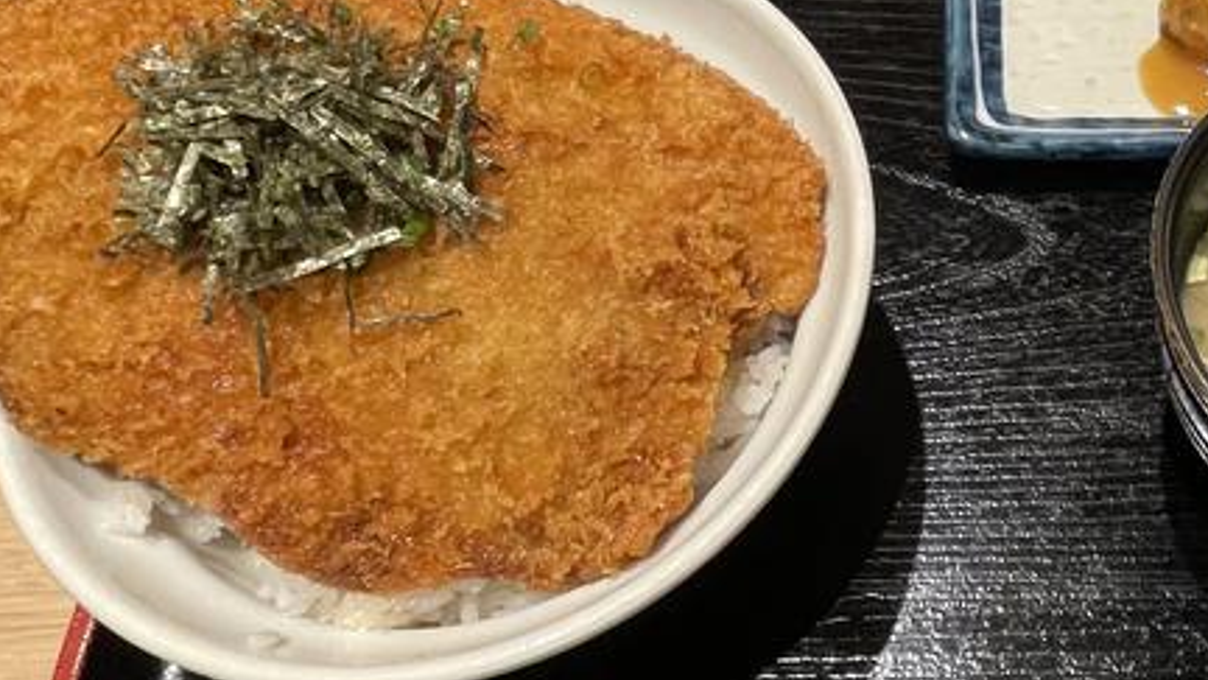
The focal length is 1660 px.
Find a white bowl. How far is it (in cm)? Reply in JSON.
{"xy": [521, 636], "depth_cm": 28.4}
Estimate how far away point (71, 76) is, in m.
0.316
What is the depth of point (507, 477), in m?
0.302
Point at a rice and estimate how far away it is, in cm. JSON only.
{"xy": [429, 603], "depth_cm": 30.9}
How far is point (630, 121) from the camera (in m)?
0.334
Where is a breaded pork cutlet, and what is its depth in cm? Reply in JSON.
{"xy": [339, 404], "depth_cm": 30.2}
